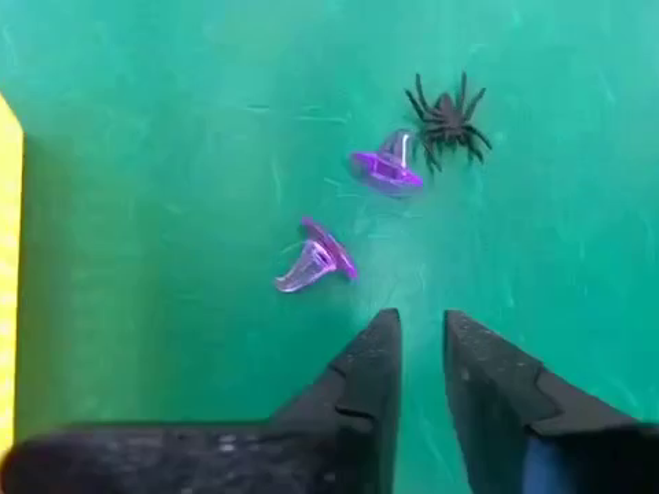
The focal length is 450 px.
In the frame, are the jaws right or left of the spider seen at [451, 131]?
left
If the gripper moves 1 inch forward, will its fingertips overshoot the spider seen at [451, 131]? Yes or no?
no
